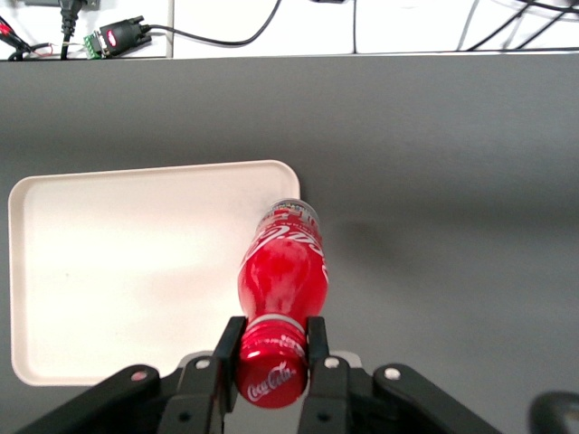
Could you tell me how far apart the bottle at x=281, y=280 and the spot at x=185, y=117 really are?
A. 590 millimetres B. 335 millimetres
B
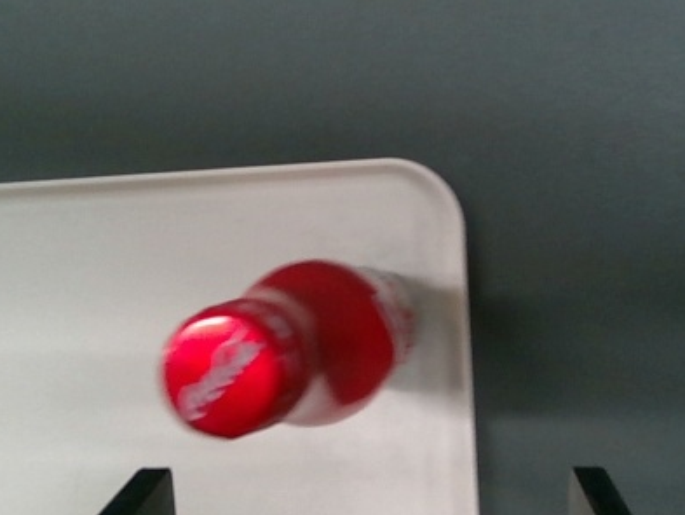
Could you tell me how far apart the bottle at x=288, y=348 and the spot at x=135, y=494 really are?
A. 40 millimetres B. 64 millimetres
A
